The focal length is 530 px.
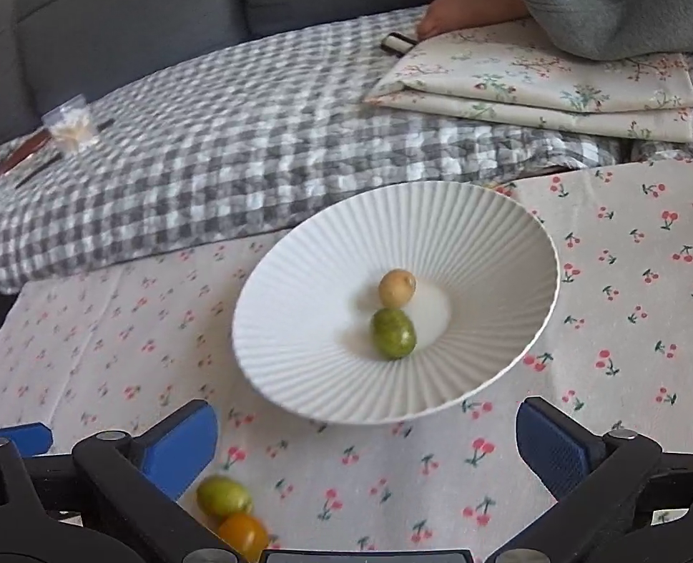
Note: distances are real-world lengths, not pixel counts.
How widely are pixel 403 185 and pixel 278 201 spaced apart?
133 millimetres

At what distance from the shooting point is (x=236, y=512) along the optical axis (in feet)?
0.910

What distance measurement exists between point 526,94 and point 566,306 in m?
0.208

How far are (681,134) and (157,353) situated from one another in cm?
47.9

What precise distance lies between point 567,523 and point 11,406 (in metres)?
0.534

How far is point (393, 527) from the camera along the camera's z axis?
0.263 meters

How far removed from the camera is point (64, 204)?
59.2 centimetres

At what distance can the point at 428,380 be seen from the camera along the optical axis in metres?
0.306

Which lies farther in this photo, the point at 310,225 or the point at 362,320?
the point at 310,225

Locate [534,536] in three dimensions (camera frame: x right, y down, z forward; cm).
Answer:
(2.4, 3.3, 6.1)

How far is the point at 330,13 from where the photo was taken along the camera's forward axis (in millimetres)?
845

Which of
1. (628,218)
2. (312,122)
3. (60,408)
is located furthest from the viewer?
(312,122)

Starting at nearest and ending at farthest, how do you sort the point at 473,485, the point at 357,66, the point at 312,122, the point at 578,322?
the point at 473,485 < the point at 578,322 < the point at 312,122 < the point at 357,66

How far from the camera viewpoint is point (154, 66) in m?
0.962

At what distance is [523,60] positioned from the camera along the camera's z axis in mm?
487

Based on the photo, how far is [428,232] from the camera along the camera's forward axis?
1.311ft

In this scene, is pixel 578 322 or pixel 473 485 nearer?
pixel 473 485

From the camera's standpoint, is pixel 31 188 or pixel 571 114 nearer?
pixel 571 114

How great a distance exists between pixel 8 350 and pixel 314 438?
0.418m

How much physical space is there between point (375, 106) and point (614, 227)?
26.8 centimetres

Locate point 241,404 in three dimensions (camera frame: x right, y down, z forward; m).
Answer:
(-0.074, 0.086, 0.362)

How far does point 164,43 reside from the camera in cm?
94.1

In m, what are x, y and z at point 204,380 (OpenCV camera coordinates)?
(-0.107, 0.075, 0.389)
